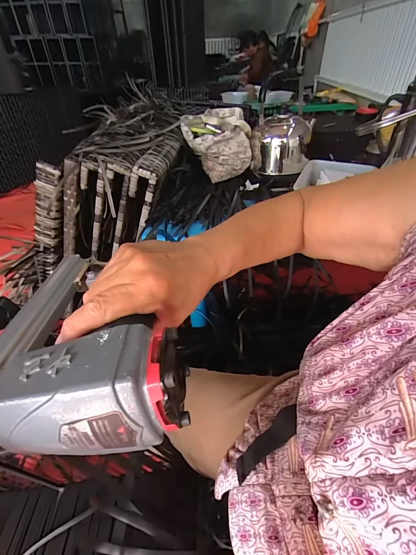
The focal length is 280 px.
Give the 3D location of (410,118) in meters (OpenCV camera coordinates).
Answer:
(0.500, -0.393, 0.692)

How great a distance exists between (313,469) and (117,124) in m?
1.002

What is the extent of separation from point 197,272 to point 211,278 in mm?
18

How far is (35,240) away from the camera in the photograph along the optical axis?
0.911m

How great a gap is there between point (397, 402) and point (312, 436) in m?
0.078

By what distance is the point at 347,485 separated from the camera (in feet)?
0.583

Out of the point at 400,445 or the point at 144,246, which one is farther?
the point at 144,246

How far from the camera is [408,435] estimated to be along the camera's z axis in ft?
0.530

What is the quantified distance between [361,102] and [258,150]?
6.406 ft

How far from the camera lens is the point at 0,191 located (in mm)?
2329

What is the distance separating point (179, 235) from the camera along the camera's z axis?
0.734m

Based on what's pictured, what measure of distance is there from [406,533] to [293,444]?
149mm

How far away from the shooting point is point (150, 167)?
69.4cm

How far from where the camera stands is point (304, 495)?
256 mm

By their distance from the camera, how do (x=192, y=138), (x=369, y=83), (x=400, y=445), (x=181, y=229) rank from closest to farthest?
(x=400, y=445)
(x=181, y=229)
(x=192, y=138)
(x=369, y=83)

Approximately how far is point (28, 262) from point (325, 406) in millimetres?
983

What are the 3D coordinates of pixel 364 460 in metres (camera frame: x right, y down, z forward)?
(0.099, 0.116, 0.177)

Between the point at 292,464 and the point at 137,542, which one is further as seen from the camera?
the point at 137,542

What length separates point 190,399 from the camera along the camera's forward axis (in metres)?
0.441

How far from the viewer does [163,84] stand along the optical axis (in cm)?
236.5

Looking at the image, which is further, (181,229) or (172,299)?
(181,229)

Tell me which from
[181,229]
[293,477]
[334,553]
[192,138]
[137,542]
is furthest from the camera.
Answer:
[192,138]

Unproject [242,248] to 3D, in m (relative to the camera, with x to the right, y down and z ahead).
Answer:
(0.038, -0.032, 0.308)
